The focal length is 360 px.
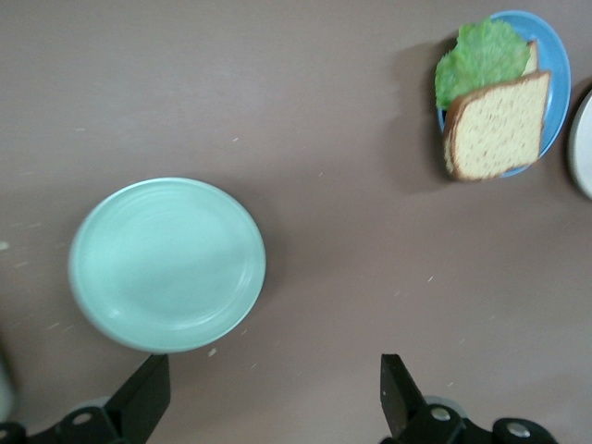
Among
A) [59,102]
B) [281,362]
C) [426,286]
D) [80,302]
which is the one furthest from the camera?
[426,286]

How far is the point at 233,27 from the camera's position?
0.38 meters

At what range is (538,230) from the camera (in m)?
0.55

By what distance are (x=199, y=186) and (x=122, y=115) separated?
0.11m

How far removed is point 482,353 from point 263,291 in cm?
38.2

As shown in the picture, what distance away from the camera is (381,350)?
0.52m

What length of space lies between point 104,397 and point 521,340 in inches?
24.59

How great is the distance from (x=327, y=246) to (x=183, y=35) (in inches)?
11.31

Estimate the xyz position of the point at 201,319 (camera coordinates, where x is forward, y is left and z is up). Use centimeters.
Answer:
(42.7, 11.7, -11.2)

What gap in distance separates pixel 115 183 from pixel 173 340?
0.19 meters

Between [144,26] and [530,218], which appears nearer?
[144,26]

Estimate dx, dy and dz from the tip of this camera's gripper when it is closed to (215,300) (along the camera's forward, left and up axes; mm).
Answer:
(263, 89, -26)

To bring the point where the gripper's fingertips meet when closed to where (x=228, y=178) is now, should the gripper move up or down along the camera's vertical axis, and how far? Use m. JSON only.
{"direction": "up", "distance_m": 0.116}

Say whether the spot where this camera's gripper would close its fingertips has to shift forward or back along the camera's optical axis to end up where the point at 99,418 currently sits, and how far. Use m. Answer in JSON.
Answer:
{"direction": "back", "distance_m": 0.061}

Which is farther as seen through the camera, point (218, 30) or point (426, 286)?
point (426, 286)

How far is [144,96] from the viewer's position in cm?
36.9

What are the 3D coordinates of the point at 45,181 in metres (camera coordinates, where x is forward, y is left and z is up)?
(0.362, 0.259, 0.045)

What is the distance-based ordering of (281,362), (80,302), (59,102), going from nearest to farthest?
(59,102) → (80,302) → (281,362)

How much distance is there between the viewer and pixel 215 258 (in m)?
0.42

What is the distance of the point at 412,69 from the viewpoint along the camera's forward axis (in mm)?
439

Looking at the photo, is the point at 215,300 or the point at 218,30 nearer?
the point at 218,30

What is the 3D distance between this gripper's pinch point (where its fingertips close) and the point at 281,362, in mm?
338

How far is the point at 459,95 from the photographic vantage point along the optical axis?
41.3cm

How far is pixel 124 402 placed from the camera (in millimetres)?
114

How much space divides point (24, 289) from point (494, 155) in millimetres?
555

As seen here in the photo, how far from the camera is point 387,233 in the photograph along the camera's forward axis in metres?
0.48

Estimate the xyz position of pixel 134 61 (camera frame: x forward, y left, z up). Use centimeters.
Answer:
(35.9, 16.6, 16.6)
